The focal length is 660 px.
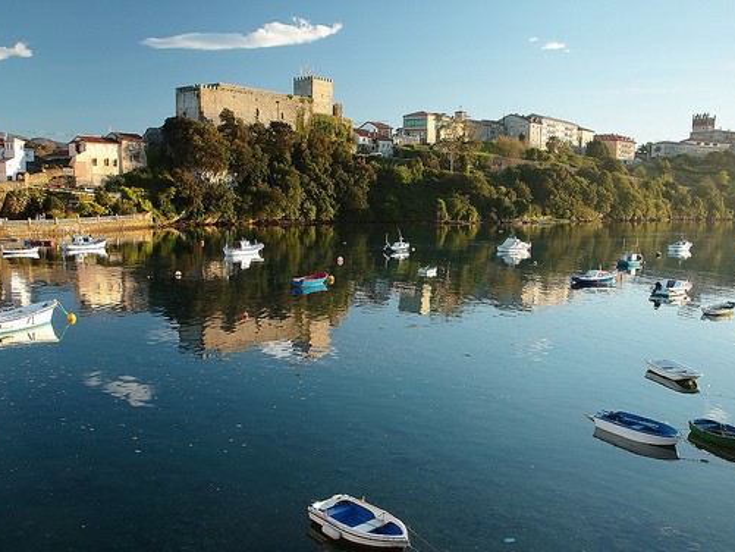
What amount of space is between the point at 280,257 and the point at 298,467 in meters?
49.8

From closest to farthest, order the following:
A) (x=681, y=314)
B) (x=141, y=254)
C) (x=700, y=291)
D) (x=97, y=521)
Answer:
(x=97, y=521), (x=681, y=314), (x=700, y=291), (x=141, y=254)

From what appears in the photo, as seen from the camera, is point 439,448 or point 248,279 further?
point 248,279

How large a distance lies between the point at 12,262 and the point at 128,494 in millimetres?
49414

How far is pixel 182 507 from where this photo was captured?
17399mm

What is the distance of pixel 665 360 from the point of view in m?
31.0

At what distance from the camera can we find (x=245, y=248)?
67.0 metres

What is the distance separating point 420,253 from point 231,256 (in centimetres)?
2383

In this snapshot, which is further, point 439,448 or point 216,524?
point 439,448

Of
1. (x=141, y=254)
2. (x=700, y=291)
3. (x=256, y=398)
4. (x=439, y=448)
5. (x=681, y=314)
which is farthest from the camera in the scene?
(x=141, y=254)

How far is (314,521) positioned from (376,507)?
1711mm

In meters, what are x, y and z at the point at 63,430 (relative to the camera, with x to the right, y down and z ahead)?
(-10.18, 5.19, 21.95)

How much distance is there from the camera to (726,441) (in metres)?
22.3

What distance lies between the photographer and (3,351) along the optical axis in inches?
1236

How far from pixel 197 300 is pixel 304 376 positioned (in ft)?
61.6

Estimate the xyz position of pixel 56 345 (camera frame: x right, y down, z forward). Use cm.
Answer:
(-1548, 347, 3259)

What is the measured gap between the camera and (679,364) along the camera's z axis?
30.3m

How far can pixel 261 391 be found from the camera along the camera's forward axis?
1040 inches

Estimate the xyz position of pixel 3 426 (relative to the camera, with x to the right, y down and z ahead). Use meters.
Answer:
(-12.39, 5.12, 22.27)

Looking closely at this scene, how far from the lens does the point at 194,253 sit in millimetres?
70423

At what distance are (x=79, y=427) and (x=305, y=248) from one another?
55909 mm

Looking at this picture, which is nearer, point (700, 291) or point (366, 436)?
point (366, 436)

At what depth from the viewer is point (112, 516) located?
1691 cm
